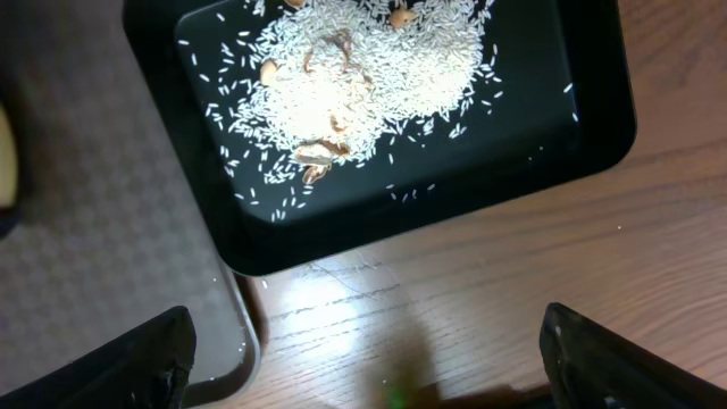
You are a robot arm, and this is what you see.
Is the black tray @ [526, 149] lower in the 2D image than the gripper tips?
No
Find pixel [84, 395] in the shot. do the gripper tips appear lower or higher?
Higher
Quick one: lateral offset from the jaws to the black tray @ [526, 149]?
Right by 11.7 centimetres
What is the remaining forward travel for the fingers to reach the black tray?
18.2 centimetres
